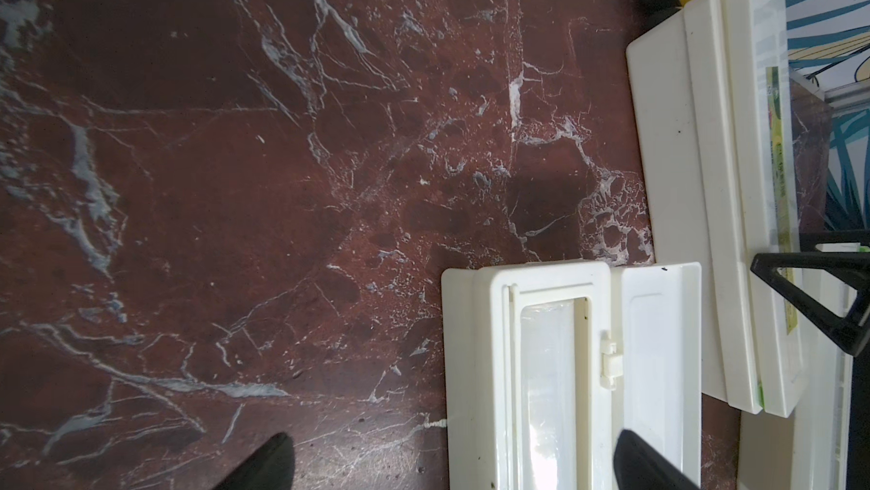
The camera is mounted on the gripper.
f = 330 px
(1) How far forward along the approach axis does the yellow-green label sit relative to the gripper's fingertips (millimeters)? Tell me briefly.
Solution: 183 mm ahead.
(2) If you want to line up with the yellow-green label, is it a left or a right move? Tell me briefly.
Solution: Going by the photo, right.
